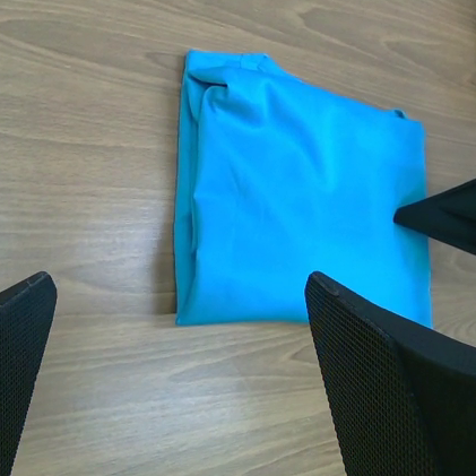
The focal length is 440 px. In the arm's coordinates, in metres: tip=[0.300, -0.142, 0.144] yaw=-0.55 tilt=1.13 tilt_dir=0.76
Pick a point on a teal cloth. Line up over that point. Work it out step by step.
Teal cloth: pixel (297, 174)
Going straight down, the gripper lands at: (83, 296)
Gap right in the image ≈ 0.143 m
Gap up in the image ≈ 0.086 m
Image right, in the arm's axes = (cos(yaw), sin(yaw)) = (cos(-0.55), sin(-0.55)) = (0.853, -0.523)
Image up, in the arm's axes = (-sin(yaw), cos(yaw)) = (0.523, 0.853)
Move = gap right · image right + gap up · image up = 0.143 · (0.853, -0.523) + 0.086 · (0.523, 0.853) = (0.167, -0.001) m
Target = tip + move = (0.300, -0.142) + (0.167, -0.001) = (0.467, -0.143) m
Distance to move = √(0.167² + (-0.001)²) = 0.167 m
Lined up before moving (within 0.02 m)? 0.167 ≥ 0.02, so no
